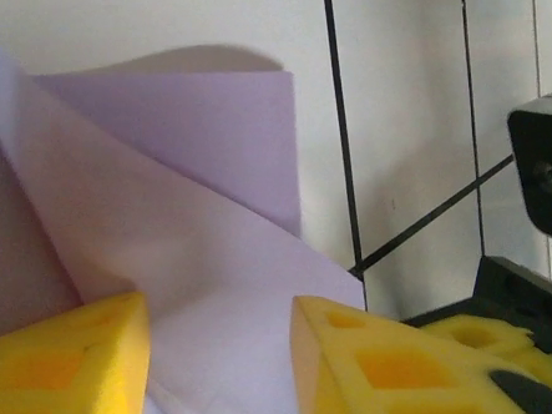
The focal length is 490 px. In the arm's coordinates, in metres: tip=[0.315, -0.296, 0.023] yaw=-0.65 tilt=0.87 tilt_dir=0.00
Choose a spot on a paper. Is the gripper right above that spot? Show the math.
Paper: at (221, 318)
Spot straight below the gripper: (168, 302)
Offset right in the image ≈ 0.015 m
Offset up in the image ≈ -0.006 m
Image right, in the arm's axes = (cos(yaw), sin(yaw)) = (cos(-0.65), sin(-0.65)) = (0.796, -0.605)
Image up, in the arm's axes = (-sin(yaw), cos(yaw)) = (0.605, 0.796)
Move = offset right × image right + offset up × image up = 0.015 × (0.796, -0.605) + (-0.006) × (0.605, 0.796) = (0.008, -0.014) m
Target = tip + move = (0.315, -0.296) + (0.008, -0.014) = (0.323, -0.310) m
Length of the move = √(0.008² + (-0.014)²) = 0.016 m
Lined up (within 0.02 m)? 0.016 < 0.02, so yes
